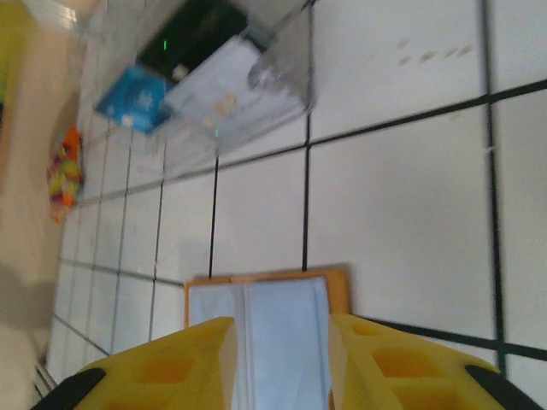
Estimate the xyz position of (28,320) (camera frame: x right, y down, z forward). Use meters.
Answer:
(-0.481, 0.221, 0.657)

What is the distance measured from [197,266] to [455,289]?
0.670ft

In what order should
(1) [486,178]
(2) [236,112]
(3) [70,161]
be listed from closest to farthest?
(1) [486,178] → (2) [236,112] → (3) [70,161]

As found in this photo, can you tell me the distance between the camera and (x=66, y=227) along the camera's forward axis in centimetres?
62.6

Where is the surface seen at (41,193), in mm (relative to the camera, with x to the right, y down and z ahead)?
(-476, -31, 687)

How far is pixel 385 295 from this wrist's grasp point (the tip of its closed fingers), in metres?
0.088

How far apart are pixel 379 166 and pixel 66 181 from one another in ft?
1.816

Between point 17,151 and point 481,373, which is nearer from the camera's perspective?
point 481,373

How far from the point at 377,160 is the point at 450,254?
0.059 m

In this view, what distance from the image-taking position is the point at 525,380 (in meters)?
0.121

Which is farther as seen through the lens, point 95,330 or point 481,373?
point 95,330

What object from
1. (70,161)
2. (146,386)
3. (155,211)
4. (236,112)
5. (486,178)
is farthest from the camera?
(70,161)

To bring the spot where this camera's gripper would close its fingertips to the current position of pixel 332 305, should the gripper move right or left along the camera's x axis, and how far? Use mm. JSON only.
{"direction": "right", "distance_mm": 29}

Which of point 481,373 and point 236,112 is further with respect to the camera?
point 236,112

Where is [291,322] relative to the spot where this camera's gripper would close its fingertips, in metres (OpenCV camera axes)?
(0.009, 0.032, 0.103)

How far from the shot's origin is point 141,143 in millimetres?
409

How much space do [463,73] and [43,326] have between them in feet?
2.674

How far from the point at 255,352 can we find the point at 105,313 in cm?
30.1

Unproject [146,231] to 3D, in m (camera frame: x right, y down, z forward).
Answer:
(-0.138, 0.025, 0.368)

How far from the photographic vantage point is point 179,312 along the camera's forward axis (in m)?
0.299

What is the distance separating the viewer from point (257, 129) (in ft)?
0.786

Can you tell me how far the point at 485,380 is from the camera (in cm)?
5.8

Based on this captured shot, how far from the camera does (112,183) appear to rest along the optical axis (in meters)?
0.467

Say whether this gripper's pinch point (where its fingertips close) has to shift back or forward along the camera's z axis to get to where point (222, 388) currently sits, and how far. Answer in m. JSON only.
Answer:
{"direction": "back", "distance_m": 0.019}

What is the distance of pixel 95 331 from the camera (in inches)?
17.62

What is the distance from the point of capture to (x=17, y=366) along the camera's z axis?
64.2 centimetres

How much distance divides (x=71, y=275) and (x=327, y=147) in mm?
543
